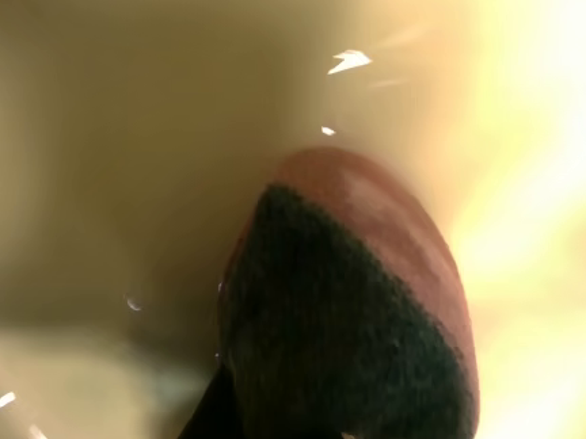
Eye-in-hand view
[INFO] distance camera to the spot at 380,435 (inches): 3
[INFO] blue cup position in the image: no blue cup in this image
[INFO] distance the spot at 442,293 to the spot at 334,197 (inches): 1
[INFO] the sponge at 353,332 distance to camera (inches): 3
